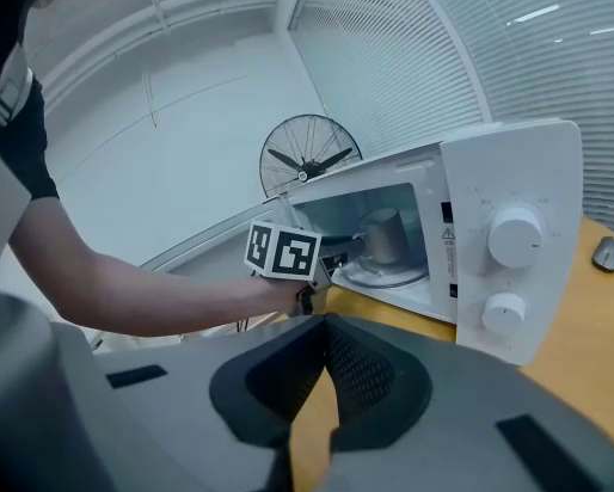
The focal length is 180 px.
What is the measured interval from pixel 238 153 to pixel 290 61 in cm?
100.9

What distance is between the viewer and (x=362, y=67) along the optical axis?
67.9 cm

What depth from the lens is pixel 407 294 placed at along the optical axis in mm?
258

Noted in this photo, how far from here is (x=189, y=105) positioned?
3.774 ft

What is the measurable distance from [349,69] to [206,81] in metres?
1.28

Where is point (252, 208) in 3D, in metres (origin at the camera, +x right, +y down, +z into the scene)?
(-0.116, -0.078, 0.371)

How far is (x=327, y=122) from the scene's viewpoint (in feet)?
3.07

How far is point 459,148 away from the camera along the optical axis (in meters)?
0.09

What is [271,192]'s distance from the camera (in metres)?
1.33

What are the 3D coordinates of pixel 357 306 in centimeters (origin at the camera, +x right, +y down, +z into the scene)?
(10.2, 12.6, 35.7)

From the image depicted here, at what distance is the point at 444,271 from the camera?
17.9cm

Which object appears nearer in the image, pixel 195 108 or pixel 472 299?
pixel 472 299

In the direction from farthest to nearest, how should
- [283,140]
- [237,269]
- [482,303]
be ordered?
[283,140], [237,269], [482,303]

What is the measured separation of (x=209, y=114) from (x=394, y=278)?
1.78 metres

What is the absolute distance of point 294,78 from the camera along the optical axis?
1251 millimetres

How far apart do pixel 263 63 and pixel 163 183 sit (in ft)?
4.56

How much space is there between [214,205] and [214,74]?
3.987 ft

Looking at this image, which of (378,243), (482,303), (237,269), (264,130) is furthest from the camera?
(264,130)

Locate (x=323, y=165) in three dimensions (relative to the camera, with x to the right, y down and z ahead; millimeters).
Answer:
(100, -525, 1099)

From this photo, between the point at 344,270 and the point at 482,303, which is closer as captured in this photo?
the point at 482,303

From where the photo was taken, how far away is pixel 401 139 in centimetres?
75.6

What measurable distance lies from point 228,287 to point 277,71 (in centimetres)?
191.8

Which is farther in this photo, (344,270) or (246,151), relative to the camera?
(246,151)
